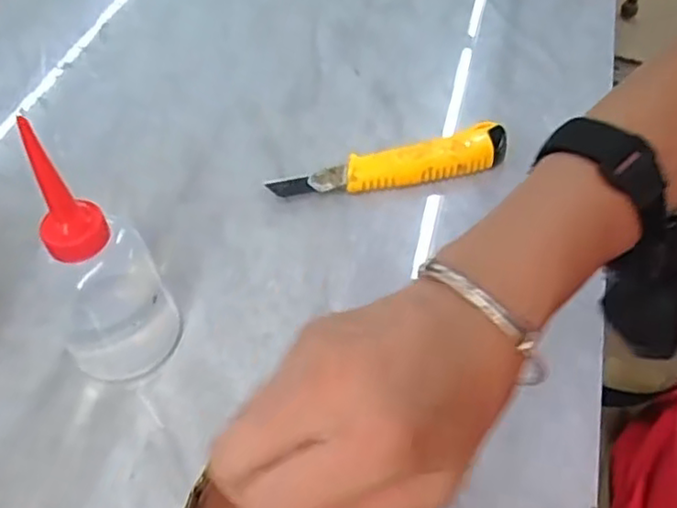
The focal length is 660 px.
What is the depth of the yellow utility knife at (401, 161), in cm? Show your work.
Edges: (273, 194), (507, 138)
Real size across the view ≈ 18.1 cm
Size in pixels = √((507 − 273)² + (194 − 138)²) = 241 px
Depth = focal length × real size / size in pixels = 660 × 18.1 / 241 = 49.6 cm
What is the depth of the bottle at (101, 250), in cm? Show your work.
Edges: (25, 117), (90, 376)
Real size across the view ≈ 14.1 cm
Size in pixels = √((90 − 25)² + (376 − 117)²) = 267 px
Depth = focal length × real size / size in pixels = 660 × 14.1 / 267 = 34.9 cm
